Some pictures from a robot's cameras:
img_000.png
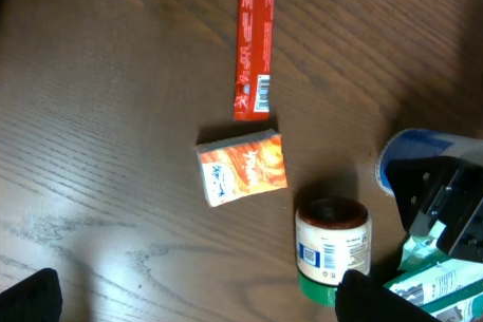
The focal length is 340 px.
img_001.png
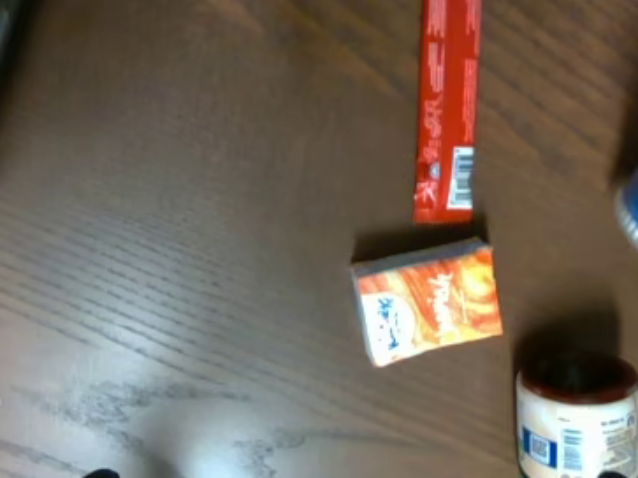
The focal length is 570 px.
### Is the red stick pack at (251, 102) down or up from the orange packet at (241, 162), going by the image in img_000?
Up

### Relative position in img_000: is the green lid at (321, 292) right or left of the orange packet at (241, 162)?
Right

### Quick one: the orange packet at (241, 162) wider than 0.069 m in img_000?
No

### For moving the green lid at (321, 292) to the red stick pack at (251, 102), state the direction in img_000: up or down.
Up

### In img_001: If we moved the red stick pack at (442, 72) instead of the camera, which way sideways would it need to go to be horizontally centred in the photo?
Left

